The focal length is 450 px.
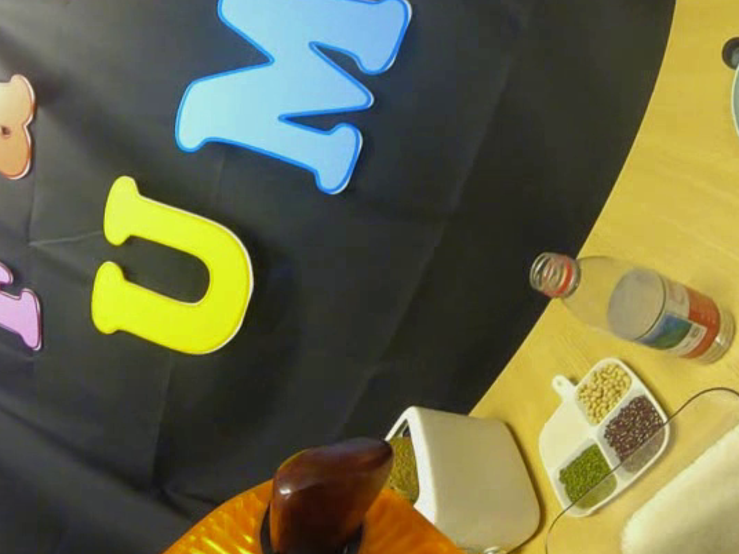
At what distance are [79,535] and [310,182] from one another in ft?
4.020

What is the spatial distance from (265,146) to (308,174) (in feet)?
0.267

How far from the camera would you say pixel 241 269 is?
721 mm

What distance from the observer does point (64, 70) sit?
1.931 ft

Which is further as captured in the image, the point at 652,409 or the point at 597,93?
the point at 597,93

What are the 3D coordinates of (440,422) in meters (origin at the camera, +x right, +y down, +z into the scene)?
(0.093, 0.204, 0.528)

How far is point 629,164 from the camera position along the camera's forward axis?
52.4cm

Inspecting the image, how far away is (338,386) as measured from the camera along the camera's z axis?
31.62 inches

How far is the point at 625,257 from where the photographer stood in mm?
499

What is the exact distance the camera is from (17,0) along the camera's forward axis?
512 millimetres

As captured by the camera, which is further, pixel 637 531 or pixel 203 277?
pixel 203 277

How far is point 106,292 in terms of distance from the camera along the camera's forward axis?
75.6cm

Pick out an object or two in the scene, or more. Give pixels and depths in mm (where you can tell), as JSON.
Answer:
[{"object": "chopstick holder", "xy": [473, 480]}, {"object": "spoon", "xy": [323, 492], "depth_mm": 86}]

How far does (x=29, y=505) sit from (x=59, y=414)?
0.415 m

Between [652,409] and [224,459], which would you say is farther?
[224,459]

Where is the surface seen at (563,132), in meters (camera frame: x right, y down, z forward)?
(0.295, -0.240, 0.589)

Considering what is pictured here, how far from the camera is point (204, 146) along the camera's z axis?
645mm

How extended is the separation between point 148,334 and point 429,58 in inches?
29.04
